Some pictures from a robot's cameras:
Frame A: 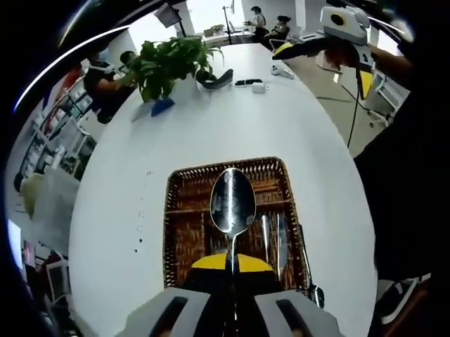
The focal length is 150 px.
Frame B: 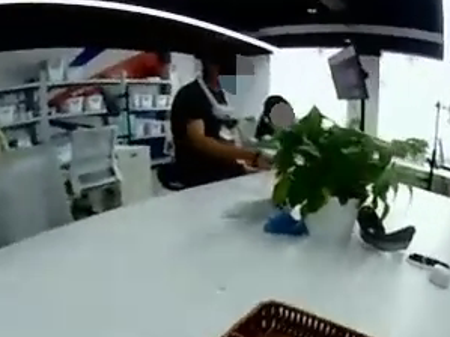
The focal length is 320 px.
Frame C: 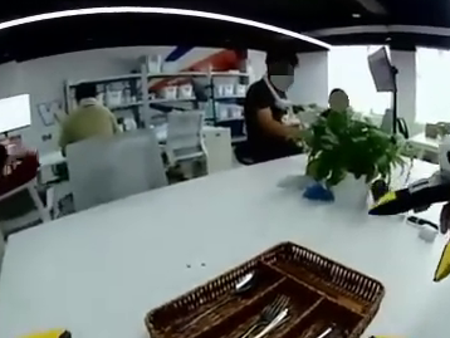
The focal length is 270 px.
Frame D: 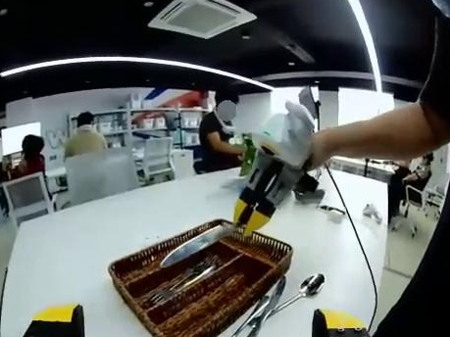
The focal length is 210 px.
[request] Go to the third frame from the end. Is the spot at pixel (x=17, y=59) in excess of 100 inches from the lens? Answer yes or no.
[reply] yes
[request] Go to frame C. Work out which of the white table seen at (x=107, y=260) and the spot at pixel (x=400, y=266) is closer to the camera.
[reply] spot at pixel (x=400, y=266)
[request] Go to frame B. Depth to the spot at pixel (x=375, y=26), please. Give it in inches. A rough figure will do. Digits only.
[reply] 151
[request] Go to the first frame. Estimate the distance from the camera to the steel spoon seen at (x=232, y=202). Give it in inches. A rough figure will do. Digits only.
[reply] 5
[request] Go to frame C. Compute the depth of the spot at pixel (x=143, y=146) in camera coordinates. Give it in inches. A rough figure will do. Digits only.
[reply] 48
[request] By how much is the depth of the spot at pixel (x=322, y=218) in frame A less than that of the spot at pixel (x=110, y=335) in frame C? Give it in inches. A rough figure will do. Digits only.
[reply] 3
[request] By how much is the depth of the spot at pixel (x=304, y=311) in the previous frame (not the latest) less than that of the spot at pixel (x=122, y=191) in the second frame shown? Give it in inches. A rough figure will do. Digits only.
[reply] 94
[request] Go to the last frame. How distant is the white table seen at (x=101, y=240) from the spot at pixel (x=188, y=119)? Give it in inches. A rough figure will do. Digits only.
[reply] 183
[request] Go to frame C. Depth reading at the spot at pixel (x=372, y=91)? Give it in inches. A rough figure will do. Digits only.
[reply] 177
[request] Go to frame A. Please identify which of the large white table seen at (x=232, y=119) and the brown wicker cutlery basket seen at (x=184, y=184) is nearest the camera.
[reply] brown wicker cutlery basket
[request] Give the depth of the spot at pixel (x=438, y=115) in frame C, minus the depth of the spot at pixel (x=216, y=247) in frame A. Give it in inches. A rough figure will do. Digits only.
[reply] 131
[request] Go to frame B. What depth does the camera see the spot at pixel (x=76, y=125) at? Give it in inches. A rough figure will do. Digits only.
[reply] 167
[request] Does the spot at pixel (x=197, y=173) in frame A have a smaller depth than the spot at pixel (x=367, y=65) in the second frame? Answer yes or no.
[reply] yes
